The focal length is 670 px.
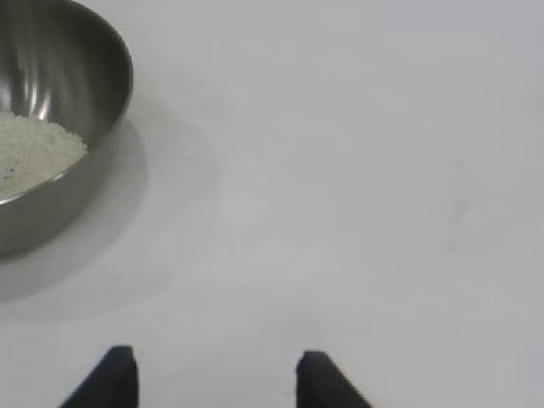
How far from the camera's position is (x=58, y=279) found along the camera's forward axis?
15.41 inches

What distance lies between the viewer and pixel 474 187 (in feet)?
1.52

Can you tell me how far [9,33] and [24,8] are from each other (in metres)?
0.02

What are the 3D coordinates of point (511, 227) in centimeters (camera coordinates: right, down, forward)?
(15.0, 1.5, 44.0)

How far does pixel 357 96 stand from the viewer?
52.1 cm

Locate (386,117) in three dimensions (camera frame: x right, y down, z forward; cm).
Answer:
(8.4, -6.3, 50.6)

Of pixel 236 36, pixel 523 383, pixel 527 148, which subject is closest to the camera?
pixel 523 383

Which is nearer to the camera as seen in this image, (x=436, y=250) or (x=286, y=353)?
(x=286, y=353)

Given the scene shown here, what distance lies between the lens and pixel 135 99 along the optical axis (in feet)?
1.67

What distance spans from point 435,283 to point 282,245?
0.304 ft

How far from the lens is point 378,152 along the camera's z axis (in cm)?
48.1

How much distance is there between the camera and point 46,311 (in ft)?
1.23

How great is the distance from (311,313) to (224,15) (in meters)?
0.31

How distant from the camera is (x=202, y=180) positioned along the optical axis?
452mm

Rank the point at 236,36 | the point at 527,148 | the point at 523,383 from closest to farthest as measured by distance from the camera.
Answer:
the point at 523,383 → the point at 527,148 → the point at 236,36

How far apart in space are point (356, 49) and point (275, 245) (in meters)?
0.22

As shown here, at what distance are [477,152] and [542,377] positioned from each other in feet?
0.57

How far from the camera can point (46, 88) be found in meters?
0.48

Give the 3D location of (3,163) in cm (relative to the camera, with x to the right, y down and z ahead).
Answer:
(-18.3, -2.8, 45.1)

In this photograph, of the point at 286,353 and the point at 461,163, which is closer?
the point at 286,353

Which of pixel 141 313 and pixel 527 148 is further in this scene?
pixel 527 148

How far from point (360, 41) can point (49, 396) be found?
379 mm

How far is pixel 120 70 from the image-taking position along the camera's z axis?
428 mm
